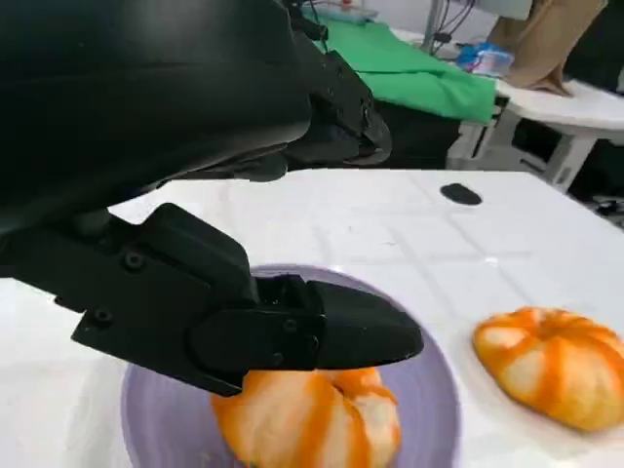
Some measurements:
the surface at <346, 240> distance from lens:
415 millimeters
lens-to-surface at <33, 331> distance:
268 millimeters
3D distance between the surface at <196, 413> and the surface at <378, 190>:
380 millimeters
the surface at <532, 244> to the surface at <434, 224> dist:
122 millimeters
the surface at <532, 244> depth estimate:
465 millimeters
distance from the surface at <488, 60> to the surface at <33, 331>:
1131 millimeters
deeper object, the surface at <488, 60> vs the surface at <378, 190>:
the surface at <488, 60>
